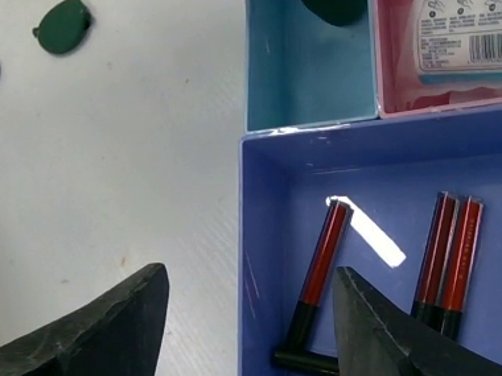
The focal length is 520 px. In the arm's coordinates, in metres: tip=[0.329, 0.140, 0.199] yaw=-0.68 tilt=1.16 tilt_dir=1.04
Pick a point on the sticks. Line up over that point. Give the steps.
Sticks: pixel (321, 255)
Spot straight below the gripper: (352, 317)
Error right in the image ≈ -0.015 m
Error up in the image ≈ 0.036 m
Image right, in the arm's axes = (cos(yaw), sin(yaw)) = (cos(-0.68), sin(-0.68)) = (0.778, -0.629)
Image up, in the arm's axes = (-sin(yaw), cos(yaw)) = (0.629, 0.778)
Move = error right * image right + error up * image up = -0.015 * (0.778, -0.629) + 0.036 * (0.629, 0.778) = (0.011, 0.037) m
Goal = tip + move = (0.329, 0.140) + (0.011, 0.037) = (0.340, 0.177) m
Length of the move = sqrt(0.011^2 + 0.037^2) = 0.039 m
Lined up before moving (within 0.02 m)? 0.039 >= 0.02, so no
